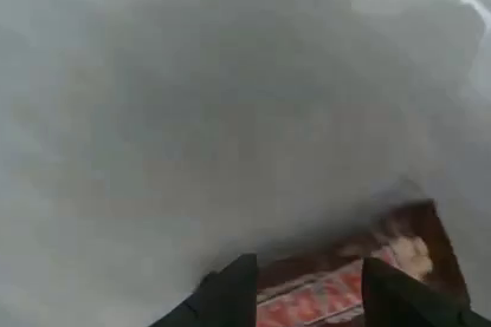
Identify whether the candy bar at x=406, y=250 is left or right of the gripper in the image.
Right.
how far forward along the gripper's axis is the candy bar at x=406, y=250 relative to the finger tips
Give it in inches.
About 1.0 inches.
